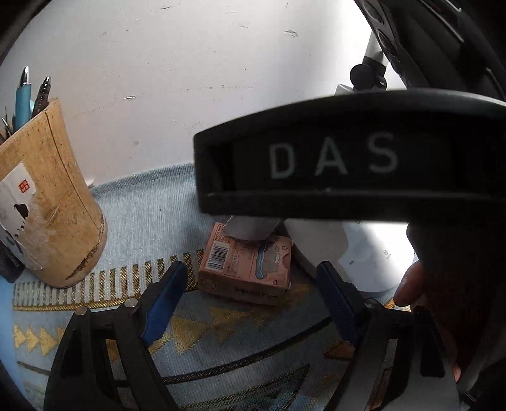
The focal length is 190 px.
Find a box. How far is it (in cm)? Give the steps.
Position in the image: (252, 271)
Edges: (203, 256), (289, 274)
Apparent size = sqrt((289 - 203)^2 + (274 - 256)^2) = 88 px
Real size ≈ 5.5 cm
Distance from the camera = focal length * real size / apparent size = 190 * 5.5 / 88 = 11.9 cm
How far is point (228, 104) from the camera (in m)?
0.151
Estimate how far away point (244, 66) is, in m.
0.128
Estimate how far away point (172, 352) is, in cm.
9.0
